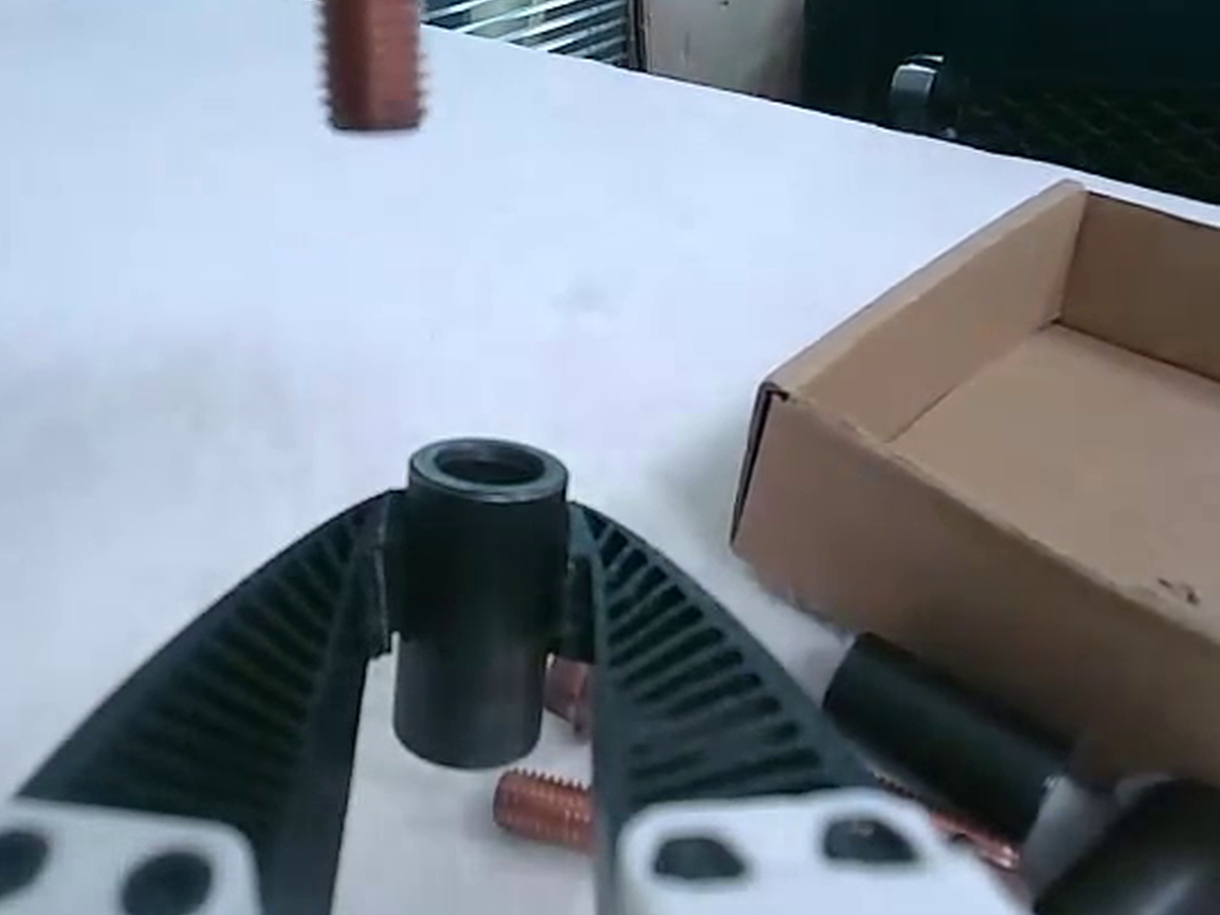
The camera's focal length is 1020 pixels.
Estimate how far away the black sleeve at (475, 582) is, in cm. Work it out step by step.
True size ≈ 4.2 cm
Edges: (459, 769), (488, 438)
Apparent size = √((488 − 459)² + (769 − 438)²) = 332 px
Depth = focal length × true size ÷ apparent size = 1020 × 4.2 ÷ 332 = 12.9 cm
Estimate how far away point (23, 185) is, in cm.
40.1
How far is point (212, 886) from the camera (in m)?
0.07
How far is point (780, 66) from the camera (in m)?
1.65
